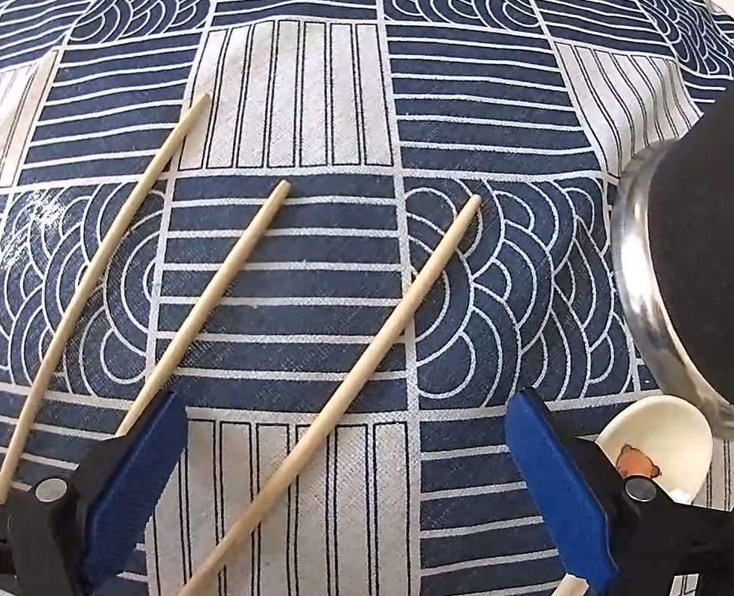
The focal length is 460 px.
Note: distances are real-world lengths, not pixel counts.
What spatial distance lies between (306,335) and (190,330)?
33mm

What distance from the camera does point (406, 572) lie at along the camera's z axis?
0.347 ft

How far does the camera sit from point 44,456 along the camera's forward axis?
0.109 m

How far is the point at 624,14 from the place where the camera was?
6.90 inches

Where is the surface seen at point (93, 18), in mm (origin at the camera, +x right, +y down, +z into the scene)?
(-130, -134, 161)

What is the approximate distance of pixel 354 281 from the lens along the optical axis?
0.422ft

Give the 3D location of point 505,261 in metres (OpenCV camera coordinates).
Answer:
(0.041, -0.011, 0.132)

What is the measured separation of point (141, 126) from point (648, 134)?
0.195m

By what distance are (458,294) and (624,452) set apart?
0.068m

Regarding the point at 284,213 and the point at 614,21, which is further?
the point at 614,21

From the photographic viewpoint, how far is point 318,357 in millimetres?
122

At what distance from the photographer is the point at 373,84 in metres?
0.150

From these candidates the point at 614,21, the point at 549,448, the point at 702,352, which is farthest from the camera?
the point at 614,21

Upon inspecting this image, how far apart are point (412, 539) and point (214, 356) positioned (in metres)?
0.073

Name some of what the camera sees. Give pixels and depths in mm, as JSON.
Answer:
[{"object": "chopstick", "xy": [319, 420], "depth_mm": 116}, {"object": "cream spoon", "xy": [650, 454], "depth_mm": 109}]

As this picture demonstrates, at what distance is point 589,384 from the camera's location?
122 millimetres

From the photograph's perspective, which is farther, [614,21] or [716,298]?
[614,21]

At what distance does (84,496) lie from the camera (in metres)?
0.065
